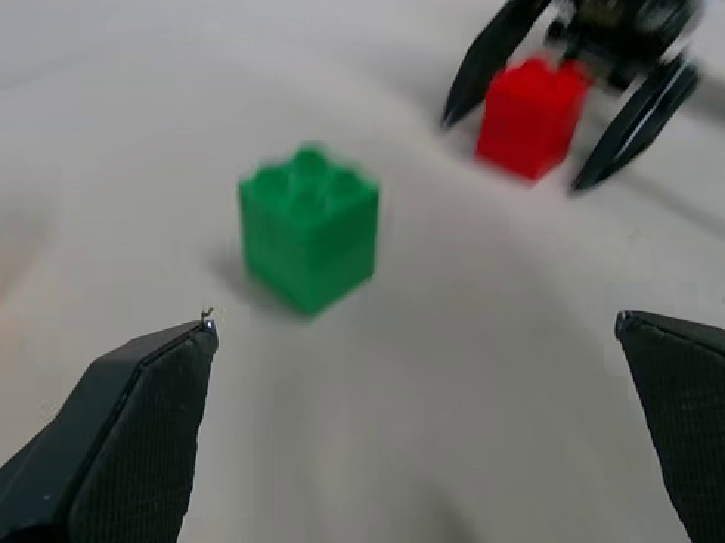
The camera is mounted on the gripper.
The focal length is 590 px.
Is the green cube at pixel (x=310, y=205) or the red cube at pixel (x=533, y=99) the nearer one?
The green cube.
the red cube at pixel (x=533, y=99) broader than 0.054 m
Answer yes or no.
No.
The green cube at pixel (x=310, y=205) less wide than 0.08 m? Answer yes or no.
Yes.
